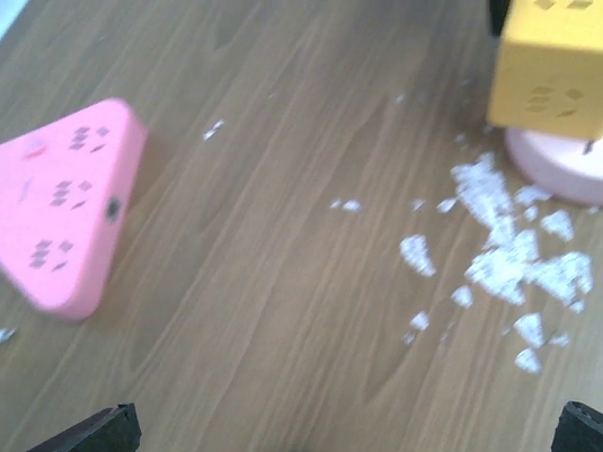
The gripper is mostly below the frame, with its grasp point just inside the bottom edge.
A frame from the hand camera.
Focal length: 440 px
In this image, the socket @ [56, 185] sits on the gripper's left.
Aligning the TCP with the yellow plug block @ [573, 56] requires a shift to the right.
The forward distance from the fingertips along the gripper's pointing direction to the yellow plug block @ [573, 56] is 0.135 m.
The along-axis distance from the fingertips to the socket @ [56, 185] works out to 0.210 m.
Aligning the fingers with the yellow plug block @ [573, 56], as seen in the wrist camera, takes a vertical move of 0.076 m up.
